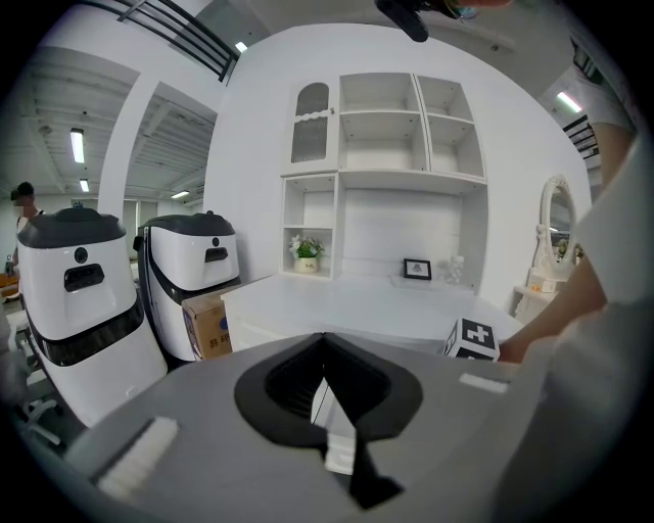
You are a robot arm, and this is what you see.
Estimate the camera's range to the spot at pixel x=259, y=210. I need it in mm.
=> About 1068 millimeters from the camera.
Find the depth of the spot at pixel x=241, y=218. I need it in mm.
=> That's 1132 millimeters.
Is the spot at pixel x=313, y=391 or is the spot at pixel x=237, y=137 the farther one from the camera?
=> I think the spot at pixel x=237, y=137.
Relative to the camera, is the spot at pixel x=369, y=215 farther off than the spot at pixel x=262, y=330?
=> yep
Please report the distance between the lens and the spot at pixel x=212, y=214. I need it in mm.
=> Close to 773 millimeters.
